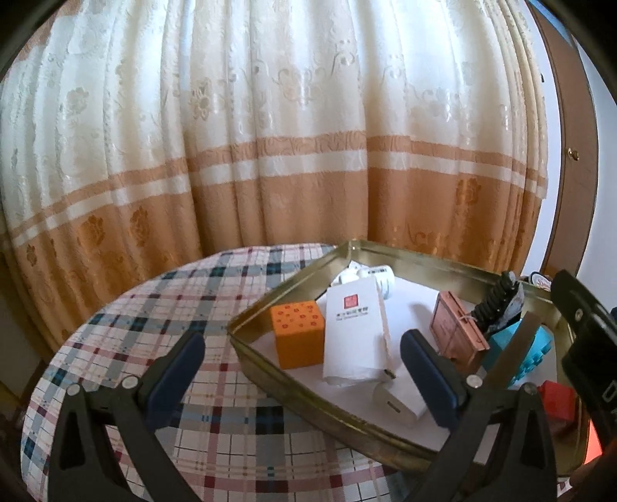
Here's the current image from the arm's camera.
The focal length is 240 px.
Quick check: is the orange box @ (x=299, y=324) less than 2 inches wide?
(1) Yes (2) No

1

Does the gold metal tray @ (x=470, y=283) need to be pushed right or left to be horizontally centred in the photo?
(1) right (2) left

2

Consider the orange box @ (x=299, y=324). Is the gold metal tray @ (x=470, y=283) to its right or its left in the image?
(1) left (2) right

2

